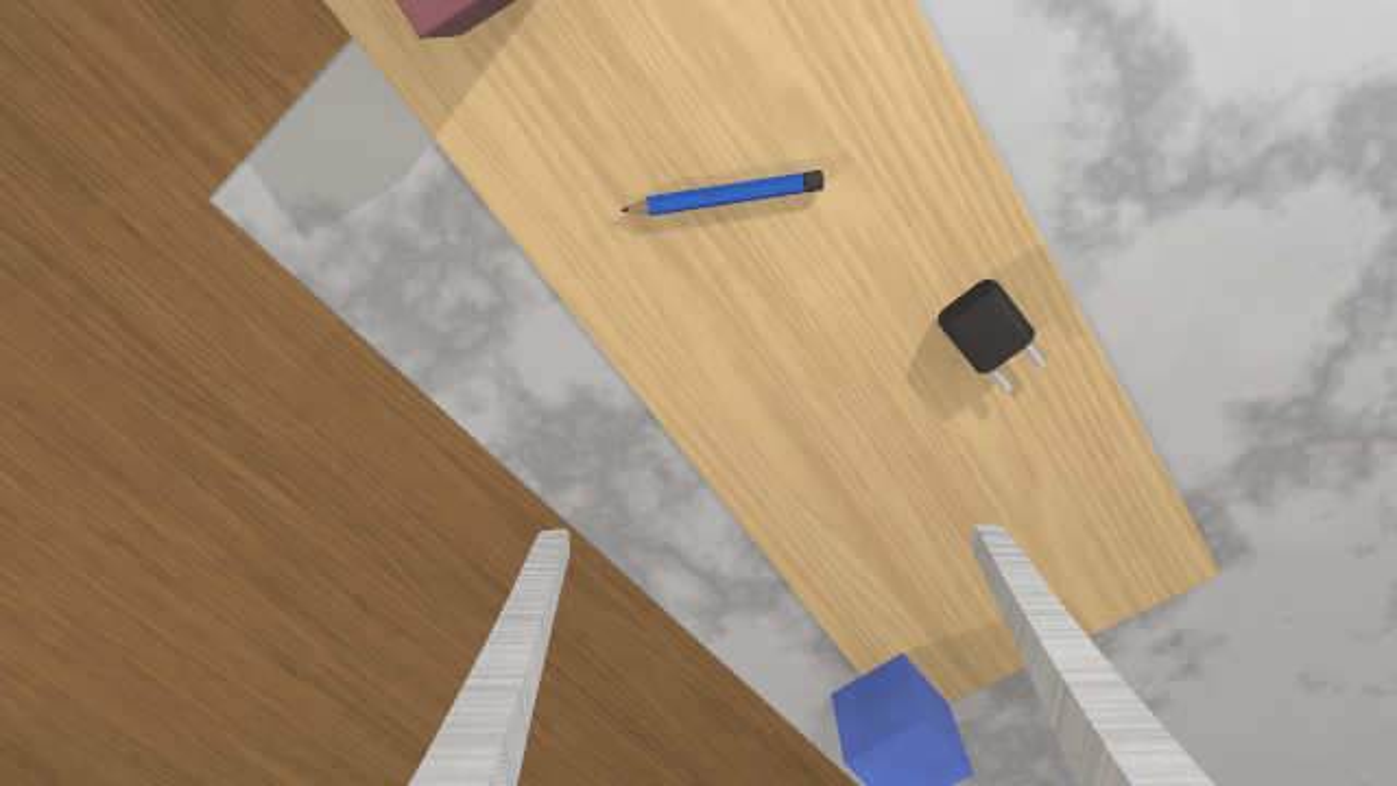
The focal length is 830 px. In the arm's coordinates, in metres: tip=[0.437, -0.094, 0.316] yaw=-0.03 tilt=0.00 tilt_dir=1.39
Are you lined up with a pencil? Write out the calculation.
Pencil: pixel (730, 193)
Where the gripper would land: (727, 195)
Error right in the picture ~ 0.001 m
Error up in the picture ~ 0.001 m
Picture right, in the arm's axes = (cos(yaw), sin(yaw)) = (cos(-0.03), sin(-0.03)) = (1.000, -0.030)
Picture up, in the arm's axes = (-sin(yaw), cos(yaw)) = (0.030, 1.000)
Move = error right * picture right + error up * picture up = 0.001 * (1.000, -0.030) + 0.001 * (0.030, 1.000) = (0.001, 0.001) m
Goal = tip + move = (0.437, -0.094) + (0.001, 0.001) = (0.438, -0.093) m
Distance to move = sqrt(0.001**2 + 0.001**2) = 0.001 m
Lined up (within 0.02 m)? 0.001 < 0.02, so yes
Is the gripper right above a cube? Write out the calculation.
Cube: pixel (900, 730)
Where the gripper would land: (727, 195)
Error right in the picture ~ 0.090 m
Error up in the picture ~ -0.276 m
Picture right, in the arm's axes = (cos(yaw), sin(yaw)) = (cos(-0.03), sin(-0.03)) = (1.000, -0.030)
Picture up, in the arm's axes = (-sin(yaw), cos(yaw)) = (0.030, 1.000)
Move = error right * picture right + error up * picture up = 0.090 * (1.000, -0.030) + (-0.276) * (0.030, 1.000) = (0.082, -0.279) m
Goal = tip + move = (0.437, -0.094) + (0.082, -0.279) = (0.519, -0.373) m
Distance to move = sqrt(0.082**2 + (-0.279)**2) = 0.291 m
Lined up (within 0.02 m)? 0.291 >= 0.02, so no
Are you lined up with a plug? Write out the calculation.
Plug: pixel (989, 330)
Where the gripper would land: (727, 195)
Error right in the picture ~ 0.120 m
Error up in the picture ~ -0.060 m
Picture right, in the arm's axes = (cos(yaw), sin(yaw)) = (cos(-0.03), sin(-0.03)) = (1.000, -0.030)
Picture up, in the arm's axes = (-sin(yaw), cos(yaw)) = (0.030, 1.000)
Move = error right * picture right + error up * picture up = 0.120 * (1.000, -0.030) + (-0.060) * (0.030, 1.000) = (0.118, -0.064) m
Goal = tip + move = (0.437, -0.094) + (0.118, -0.064) = (0.555, -0.158) m
Distance to move = sqrt(0.118**2 + (-0.064)**2) = 0.134 m
Lined up (within 0.02 m)? 0.134 >= 0.02, so no
